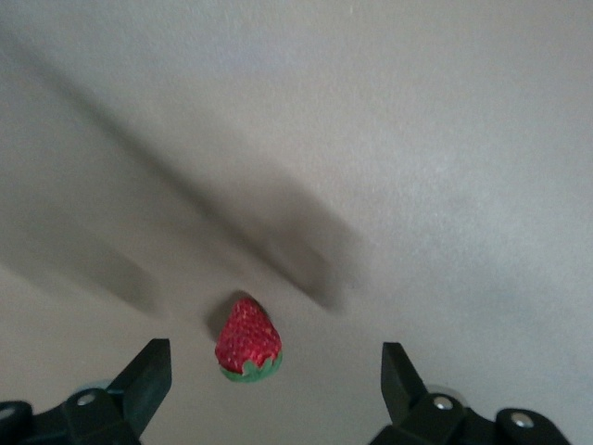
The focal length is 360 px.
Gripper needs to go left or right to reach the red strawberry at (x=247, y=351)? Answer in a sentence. I'm going with left.
